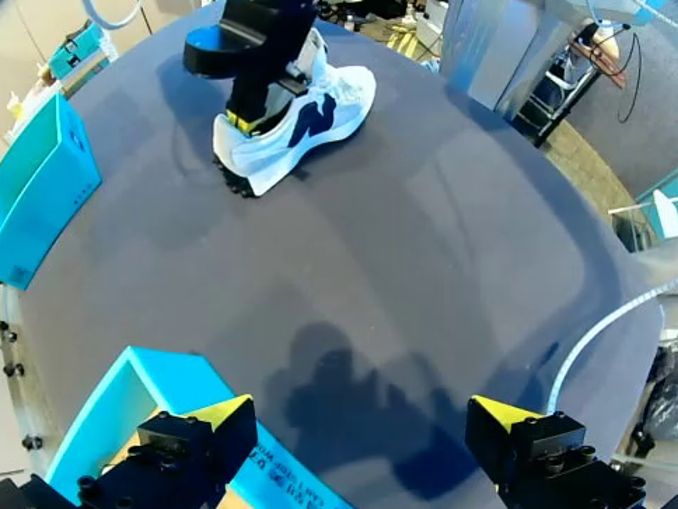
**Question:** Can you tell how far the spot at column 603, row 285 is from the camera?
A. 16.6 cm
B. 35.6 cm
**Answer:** B.

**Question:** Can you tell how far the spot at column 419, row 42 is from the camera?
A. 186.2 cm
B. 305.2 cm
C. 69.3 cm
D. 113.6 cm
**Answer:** A.

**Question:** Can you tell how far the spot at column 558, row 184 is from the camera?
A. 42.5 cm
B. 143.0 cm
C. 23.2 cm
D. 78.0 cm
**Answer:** A.

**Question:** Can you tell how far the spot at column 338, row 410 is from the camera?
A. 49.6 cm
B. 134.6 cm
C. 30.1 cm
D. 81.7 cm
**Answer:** C.

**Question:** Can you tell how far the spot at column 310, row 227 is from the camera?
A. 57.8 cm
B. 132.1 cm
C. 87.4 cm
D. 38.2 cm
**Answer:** D.

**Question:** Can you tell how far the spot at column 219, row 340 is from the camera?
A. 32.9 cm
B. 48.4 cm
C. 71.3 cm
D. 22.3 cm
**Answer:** A.

